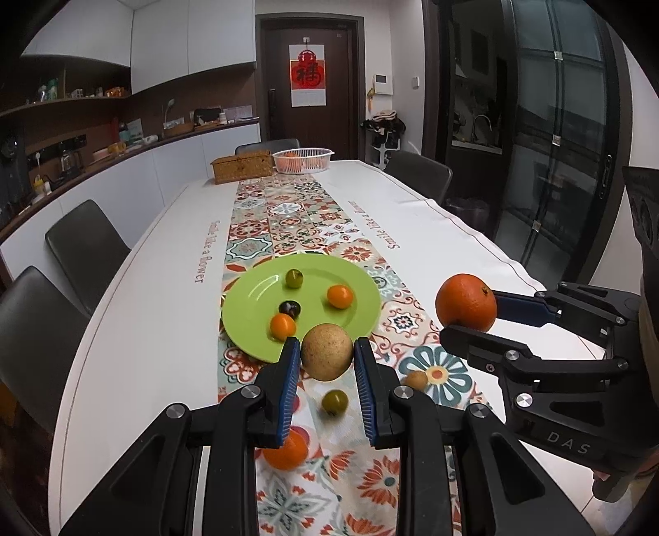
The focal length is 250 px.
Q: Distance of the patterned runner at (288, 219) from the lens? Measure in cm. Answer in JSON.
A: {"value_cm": 60.5}
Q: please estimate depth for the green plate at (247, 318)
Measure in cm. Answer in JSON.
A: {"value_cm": 32.8}
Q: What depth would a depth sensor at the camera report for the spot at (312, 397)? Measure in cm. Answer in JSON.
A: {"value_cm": 24.9}
